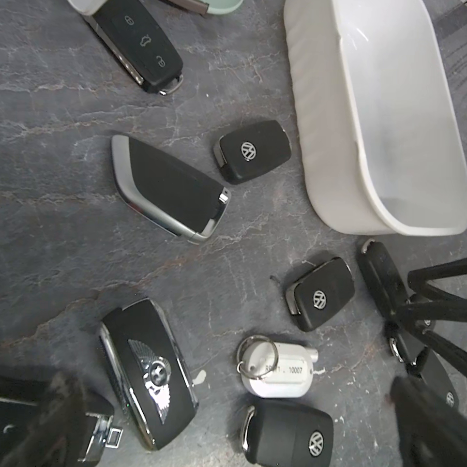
How far past the fingertips, in the pointing direction, is the car key located at x=123, y=23, in millimetres?
around 156 mm
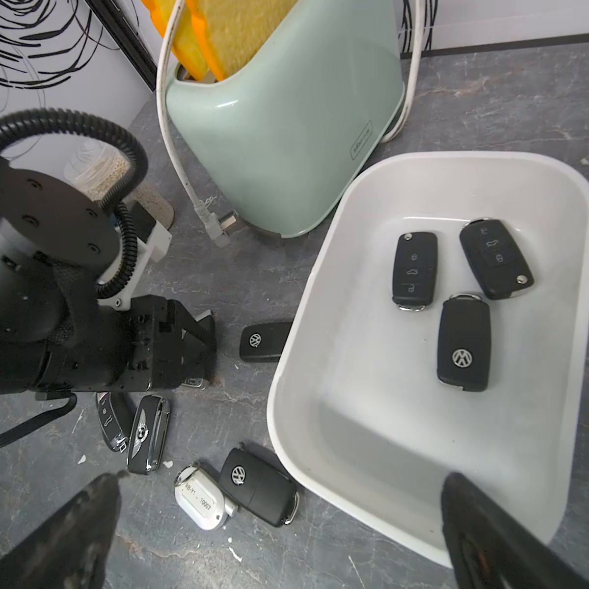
How far past the fingertips, in the pointing direction, is the black car key located at x=492, y=250, in millimetres?
around 183 mm
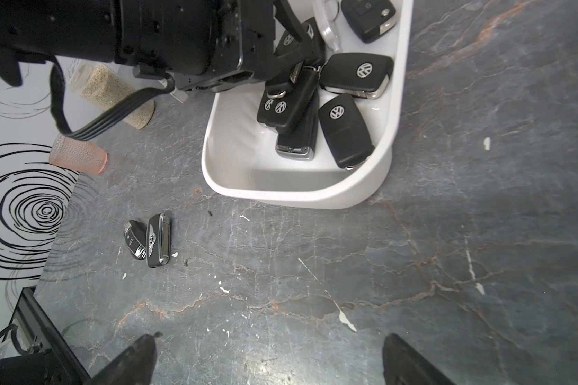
How far past the fingertips, in the pointing direction, is the white storage box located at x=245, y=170, in millimetres?
around 176 mm
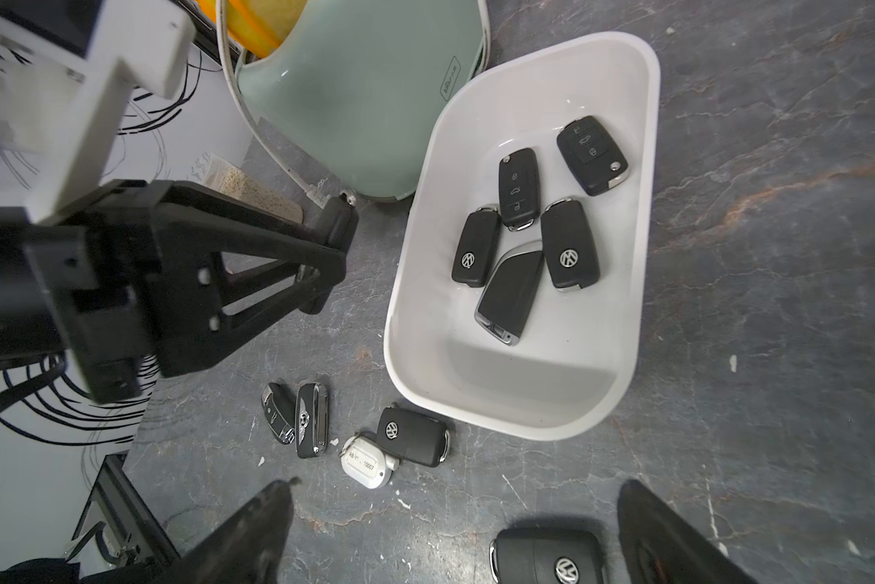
How far past the fingertips, in the pointing direction, is the car key located at x=589, y=150, in millimetres?
around 210 mm
